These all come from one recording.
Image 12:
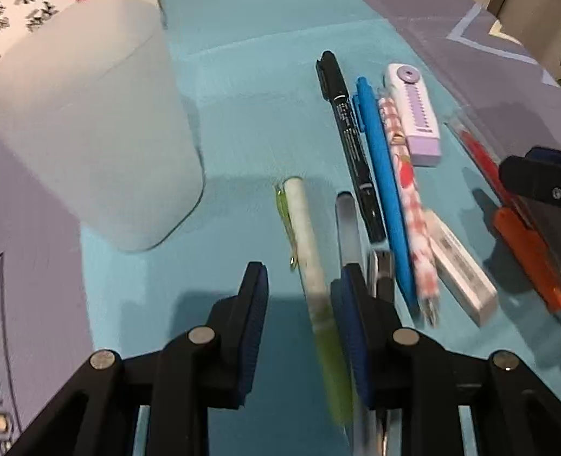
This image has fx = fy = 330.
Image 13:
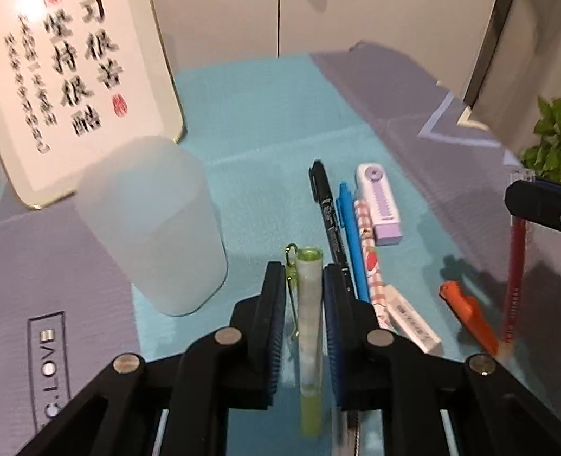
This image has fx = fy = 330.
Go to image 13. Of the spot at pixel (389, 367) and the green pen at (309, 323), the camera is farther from the green pen at (309, 323).
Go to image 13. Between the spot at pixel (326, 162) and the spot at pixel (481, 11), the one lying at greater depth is the spot at pixel (481, 11).
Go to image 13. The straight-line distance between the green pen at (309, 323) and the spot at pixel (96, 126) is 268 mm.
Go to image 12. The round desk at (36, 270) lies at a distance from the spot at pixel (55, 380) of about 61 mm.
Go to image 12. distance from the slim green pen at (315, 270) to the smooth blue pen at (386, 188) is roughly 54 mm
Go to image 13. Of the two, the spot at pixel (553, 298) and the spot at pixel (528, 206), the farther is the spot at pixel (553, 298).
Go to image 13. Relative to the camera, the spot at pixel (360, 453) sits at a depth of 163 mm.
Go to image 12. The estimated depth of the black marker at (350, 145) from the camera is 174 mm.
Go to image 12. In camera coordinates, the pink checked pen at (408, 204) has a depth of 147 mm.
